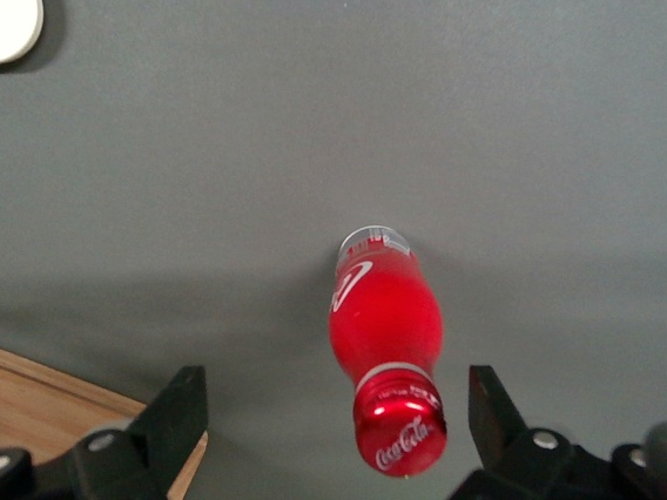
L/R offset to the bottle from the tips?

right 0.8 inches

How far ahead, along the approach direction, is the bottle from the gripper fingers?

0.6 inches

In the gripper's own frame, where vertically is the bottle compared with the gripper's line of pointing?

up 0.3 inches

